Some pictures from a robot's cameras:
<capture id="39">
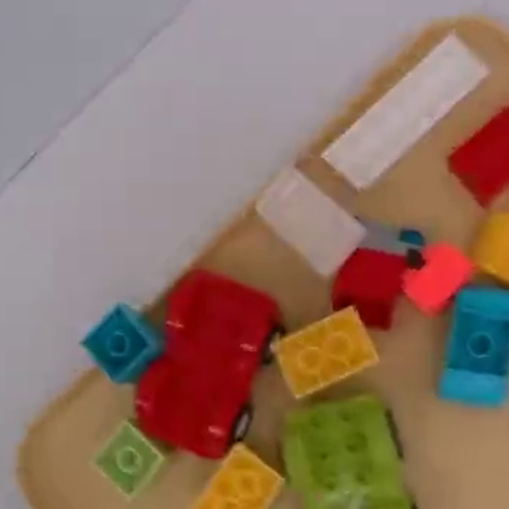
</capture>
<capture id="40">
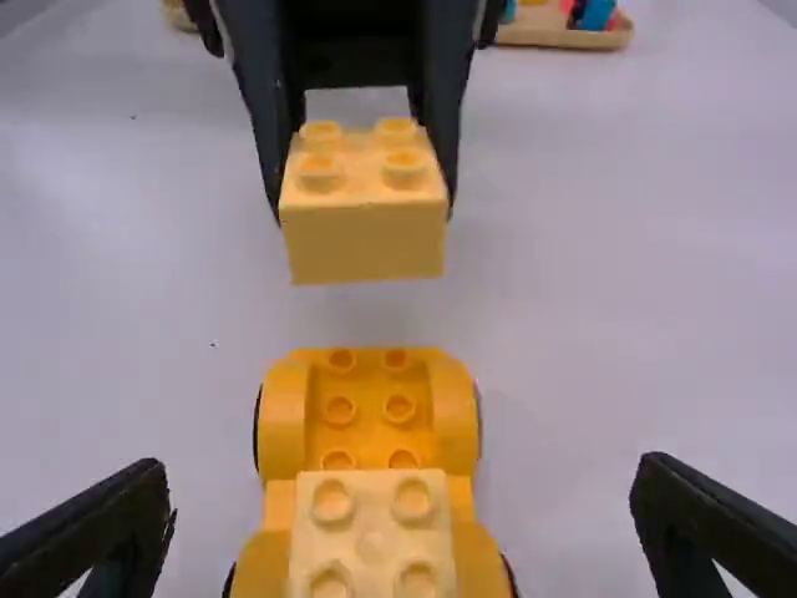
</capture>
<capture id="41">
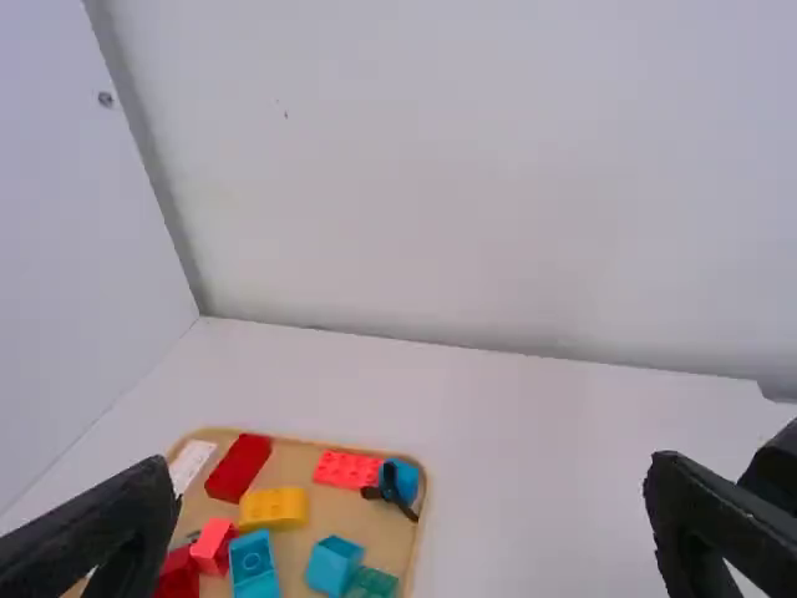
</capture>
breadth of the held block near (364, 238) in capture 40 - 3 centimetres
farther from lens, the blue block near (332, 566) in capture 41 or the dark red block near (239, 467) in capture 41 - the dark red block
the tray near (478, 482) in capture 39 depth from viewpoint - 31 centimetres
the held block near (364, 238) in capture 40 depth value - 10 centimetres
